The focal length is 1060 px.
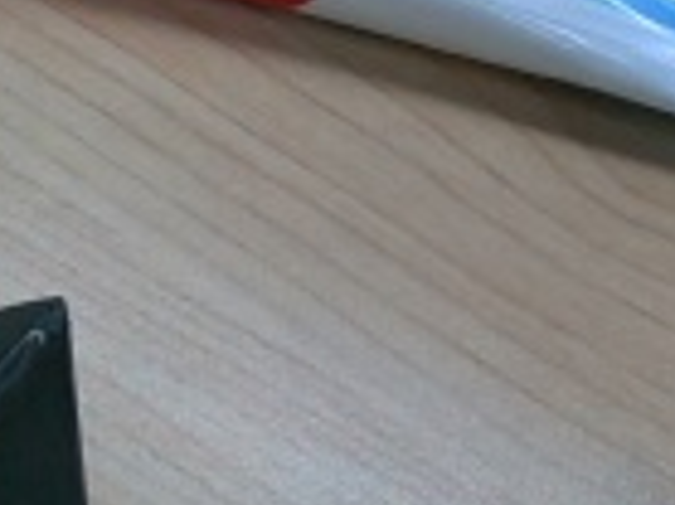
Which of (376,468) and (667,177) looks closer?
(376,468)

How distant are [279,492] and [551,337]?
40 mm

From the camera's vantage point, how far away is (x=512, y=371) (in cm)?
13.2

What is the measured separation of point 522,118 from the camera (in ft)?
0.507

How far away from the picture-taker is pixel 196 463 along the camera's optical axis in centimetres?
12.6

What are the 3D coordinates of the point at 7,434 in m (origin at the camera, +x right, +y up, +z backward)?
(-0.024, -0.014, -0.079)

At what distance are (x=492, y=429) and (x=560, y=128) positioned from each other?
49 millimetres

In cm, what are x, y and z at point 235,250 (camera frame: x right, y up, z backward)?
(-1.3, 0.0, -14.2)

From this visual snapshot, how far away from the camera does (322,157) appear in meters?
0.151

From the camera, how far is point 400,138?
0.500ft

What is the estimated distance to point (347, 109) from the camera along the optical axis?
0.511 feet

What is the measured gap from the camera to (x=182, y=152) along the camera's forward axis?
15.2 centimetres

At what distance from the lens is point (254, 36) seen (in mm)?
164

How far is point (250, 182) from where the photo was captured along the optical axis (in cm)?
14.9

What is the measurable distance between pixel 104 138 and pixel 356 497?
0.065 m

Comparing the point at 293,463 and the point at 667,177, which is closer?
the point at 293,463

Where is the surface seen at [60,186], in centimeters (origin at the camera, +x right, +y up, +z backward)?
(-3.8, 0.9, -14.9)

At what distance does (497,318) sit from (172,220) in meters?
0.046

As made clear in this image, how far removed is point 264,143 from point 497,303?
0.135ft

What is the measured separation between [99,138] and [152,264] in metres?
0.024
